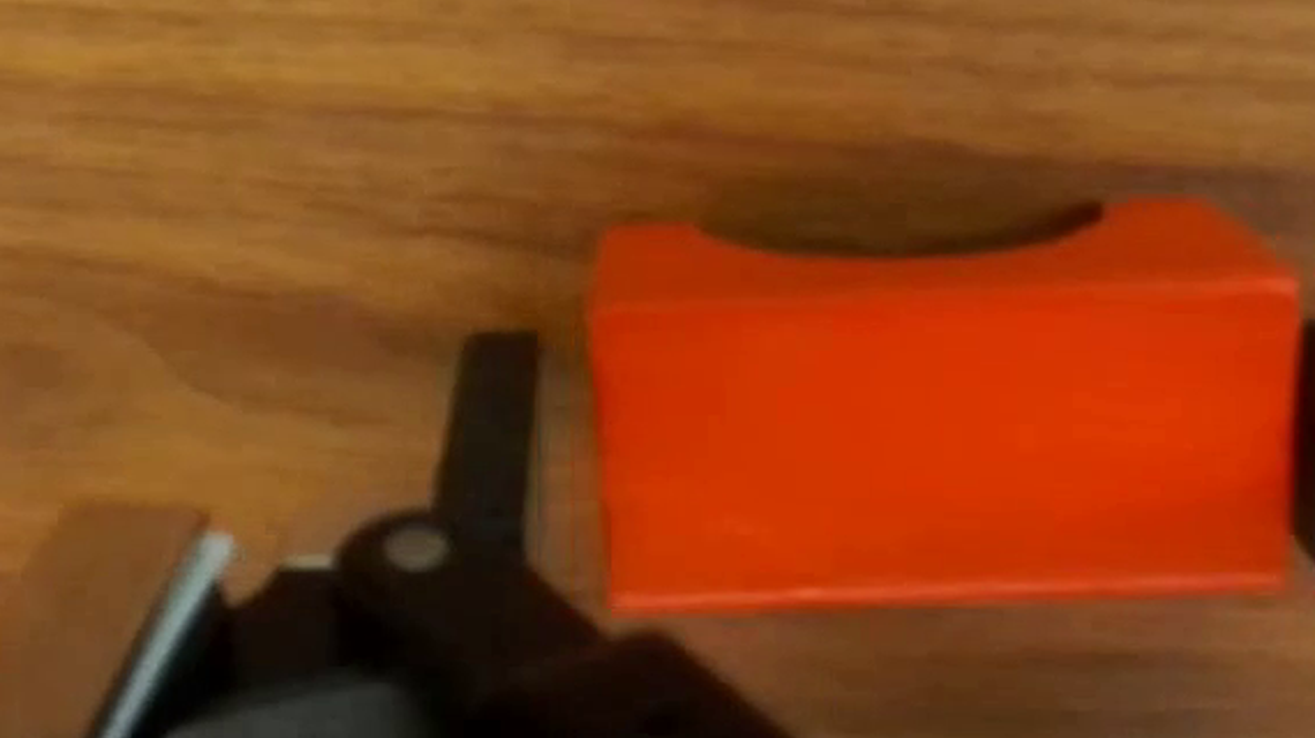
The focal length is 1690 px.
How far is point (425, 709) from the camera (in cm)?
11.2
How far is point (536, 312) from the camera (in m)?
0.18
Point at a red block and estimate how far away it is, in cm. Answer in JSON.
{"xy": [947, 439], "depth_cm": 15.0}
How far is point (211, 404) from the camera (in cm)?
18.0
